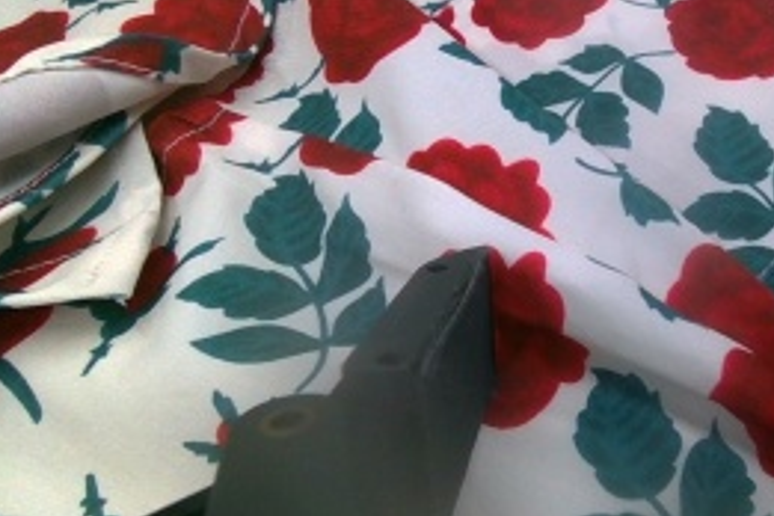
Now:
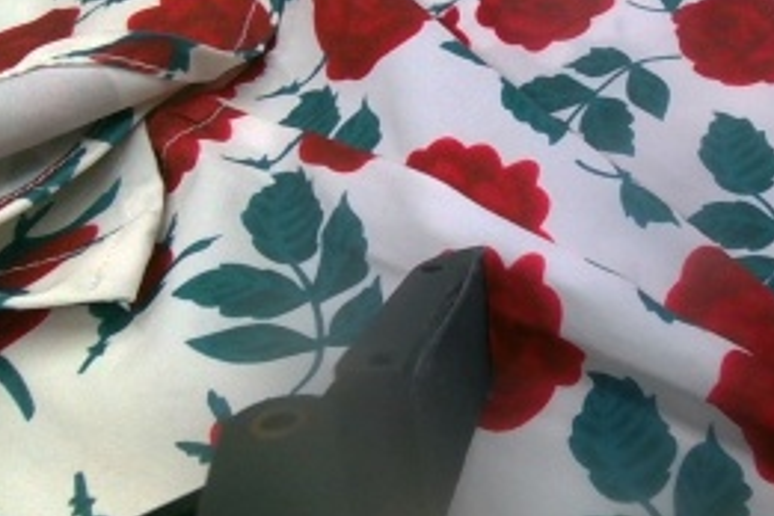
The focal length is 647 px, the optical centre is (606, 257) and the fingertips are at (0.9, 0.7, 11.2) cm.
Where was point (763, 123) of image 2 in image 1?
[757, 116]
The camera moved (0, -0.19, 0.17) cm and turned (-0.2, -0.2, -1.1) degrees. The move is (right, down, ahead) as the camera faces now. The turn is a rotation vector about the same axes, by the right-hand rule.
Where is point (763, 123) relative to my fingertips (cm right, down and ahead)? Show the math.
Match in image 1: (757, 116)
Lens distortion: small
Corrected for the turn = (757, 116) rotated by (0.2, 0.2, 1.1) degrees = (762, 116)
Shift in y = 116 - 123 = -7 px, too small to triangulate
Depth by eye ≈ 13.2 cm
Right of the camera = (x - centre x) × depth / focal length = (763 - 606) × 13.2 / 647 = 3.2 cm
Down from the camera = (y - centre y) × depth / focal length = (123 - 257) × 13.2 / 647 = -2.7 cm
Offset = (right, down, depth) - fingertips = (3.2, -2.7, 13.2) - (0.9, 0.7, 11.2) = (2.3, -3.4, 2.0) cm
Between the fingers? no
